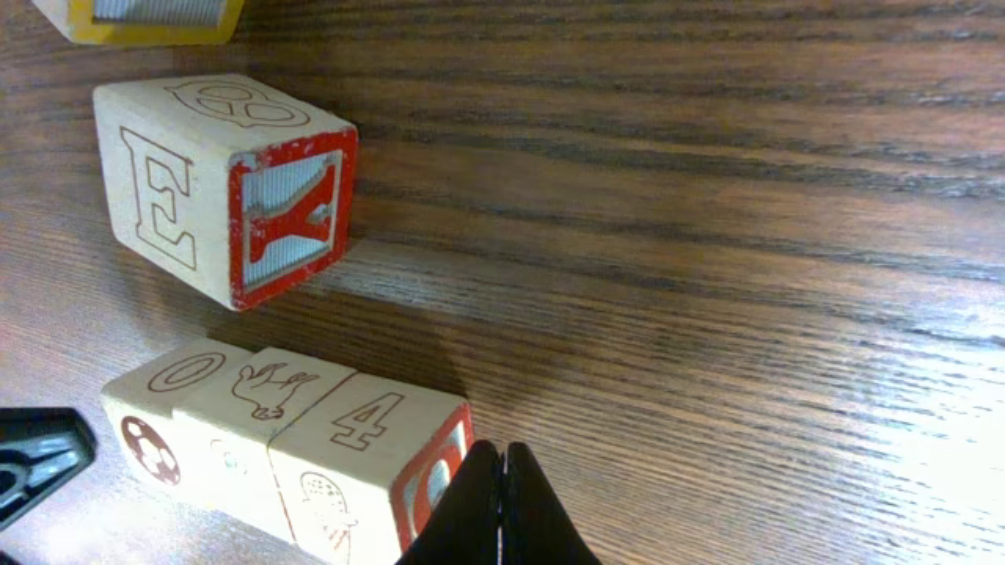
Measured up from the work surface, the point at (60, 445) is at 3.7 centimetres.
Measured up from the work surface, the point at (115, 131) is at 3.1 centimetres.
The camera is 8.0 centimetres above the work surface.
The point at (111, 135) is 3.0 centimetres above the work surface.
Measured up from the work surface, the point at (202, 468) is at 3.0 centimetres.
